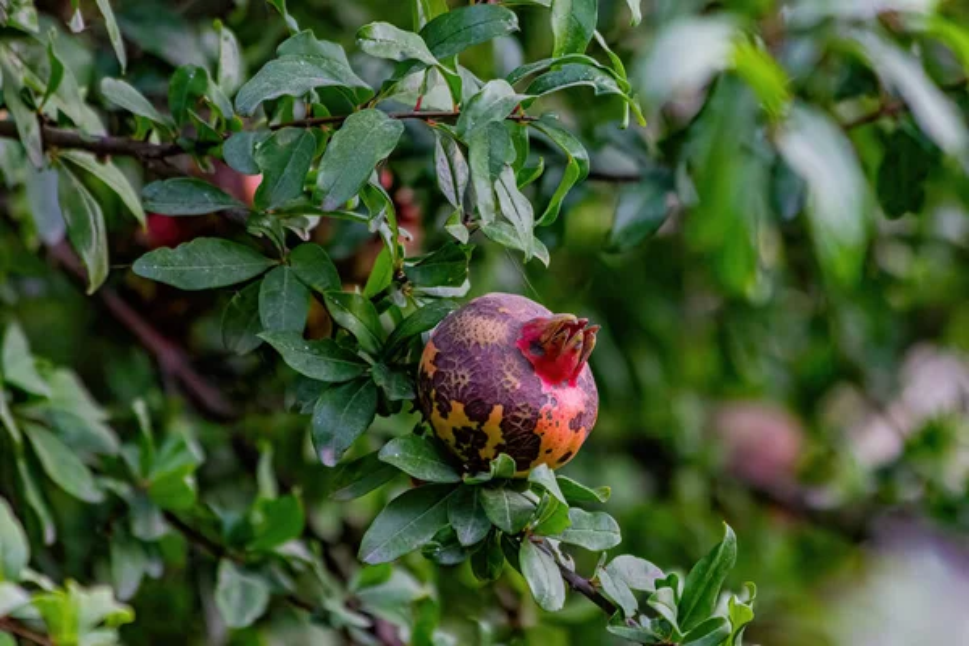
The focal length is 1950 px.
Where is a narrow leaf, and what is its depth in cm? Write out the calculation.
Position in the image: (202, 264)
Edges: (133, 267), (273, 262)
Apparent size = √((273 - 133)² + (267 - 262)²) = 140 px
True size ≈ 5.9 cm
Distance = focal length · true size / apparent size = 1950 · 5.9 / 140 = 82.2 cm
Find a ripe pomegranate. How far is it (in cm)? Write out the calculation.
Position in the image: (509, 383)
Edges: (423, 351), (596, 414)
Apparent size = √((596 - 423)² + (414 - 351)²) = 184 px
True size ≈ 7.2 cm
Distance = focal length · true size / apparent size = 1950 · 7.2 / 184 = 76.3 cm
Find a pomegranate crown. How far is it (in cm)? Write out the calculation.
Position in the image: (557, 346)
Edges: (520, 349), (595, 343)
Apparent size = √((595 - 520)² + (349 - 343)²) = 75 px
True size ≈ 2.9 cm
Distance = focal length · true size / apparent size = 1950 · 2.9 / 75 = 75.4 cm
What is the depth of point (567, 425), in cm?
77.2
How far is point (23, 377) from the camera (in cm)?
99.0
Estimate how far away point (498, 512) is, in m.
0.751
